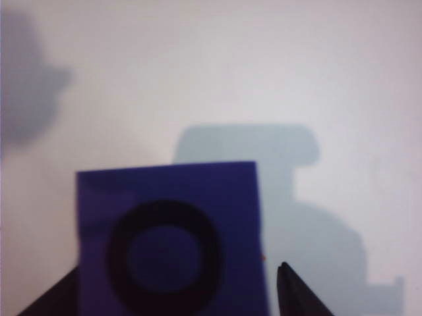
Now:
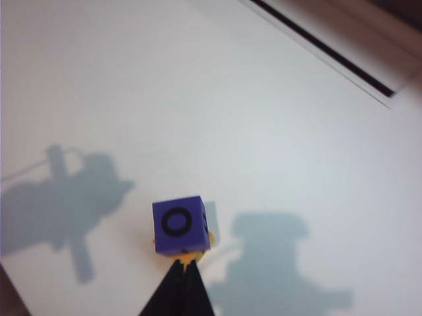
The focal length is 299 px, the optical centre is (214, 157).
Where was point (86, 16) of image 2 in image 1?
out of view
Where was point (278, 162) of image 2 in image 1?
[401, 74]
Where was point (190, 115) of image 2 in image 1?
out of view
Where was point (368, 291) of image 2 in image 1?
out of view
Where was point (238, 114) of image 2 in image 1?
out of view
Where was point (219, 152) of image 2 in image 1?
[266, 37]
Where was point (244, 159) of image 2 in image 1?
[324, 59]
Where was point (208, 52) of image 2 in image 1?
out of view
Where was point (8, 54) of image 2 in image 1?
out of view
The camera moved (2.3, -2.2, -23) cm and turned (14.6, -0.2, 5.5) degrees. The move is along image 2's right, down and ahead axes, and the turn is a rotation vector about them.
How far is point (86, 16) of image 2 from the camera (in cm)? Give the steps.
In image 1: out of view, so can't triangulate
Depth by eye: about 57.2 cm
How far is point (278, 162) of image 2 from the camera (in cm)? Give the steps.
In image 1: (401, 74)
Lens distortion: small
With the camera's turn undone = (401, 74) rotated by (-14.6, 0.2, -5.5) degrees = (389, 135)
Shift in x = 389 - 278 = 111 px
Pixels from centre = 389 - 214 = 175 px
Depth = (focal length * move right - pixels from centre * move ahead) / shift = (299 * 2.3 - 175 * (-23)) / 111 = (687.7 - (-4025)) / 111 = 4712.7 / 111 = 42.5 cm
